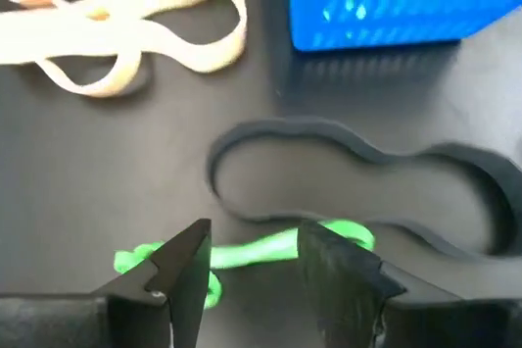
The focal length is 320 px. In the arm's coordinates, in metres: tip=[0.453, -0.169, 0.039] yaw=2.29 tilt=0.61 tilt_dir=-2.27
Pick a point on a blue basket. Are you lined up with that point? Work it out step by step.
Blue basket: pixel (333, 24)
Where the gripper would land, going straight down: (257, 242)
Error right in the picture: about 0.037 m
Error up in the picture: about 0.094 m
Picture right, in the arm's axes = (cos(yaw), sin(yaw)) = (cos(2.29), sin(2.29)) = (-0.659, 0.752)
Picture up, in the arm's axes = (-sin(yaw), cos(yaw)) = (-0.752, -0.659)
Move = error right * picture right + error up * picture up = 0.037 * (-0.659, 0.752) + 0.094 * (-0.752, -0.659) = (-0.095, -0.034) m
New position = tip + move = (0.453, -0.169) + (-0.095, -0.034) = (0.358, -0.203) m
Length of the move = sqrt((-0.095)^2 + (-0.034)^2) = 0.101 m
Lined up (within 0.02 m)? 0.101 >= 0.02, so no
